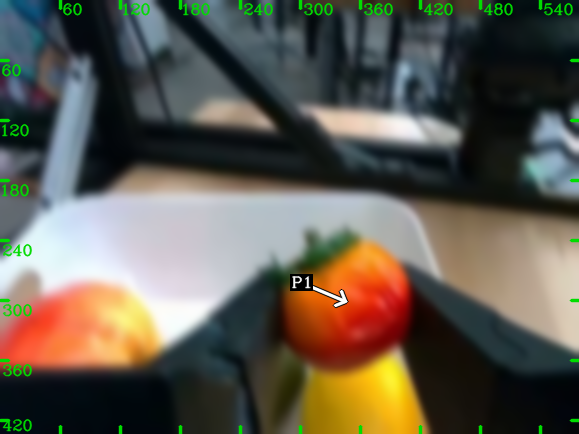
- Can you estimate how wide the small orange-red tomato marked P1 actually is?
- about 1.2 inches
